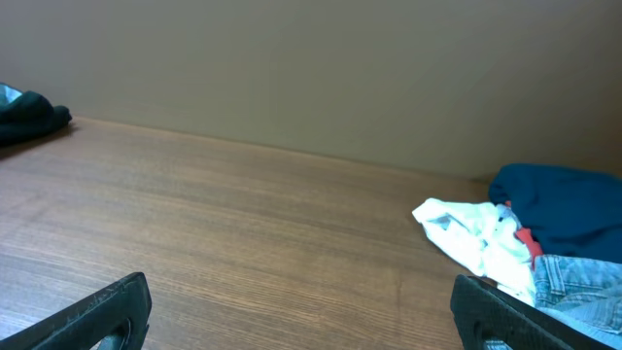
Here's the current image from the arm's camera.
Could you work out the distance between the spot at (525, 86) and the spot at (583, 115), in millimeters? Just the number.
111

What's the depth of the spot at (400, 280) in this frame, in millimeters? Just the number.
350

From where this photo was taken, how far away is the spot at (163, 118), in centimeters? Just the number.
65.5

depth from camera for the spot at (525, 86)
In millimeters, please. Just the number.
504

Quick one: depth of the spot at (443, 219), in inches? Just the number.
17.1

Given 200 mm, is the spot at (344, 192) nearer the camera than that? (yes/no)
no

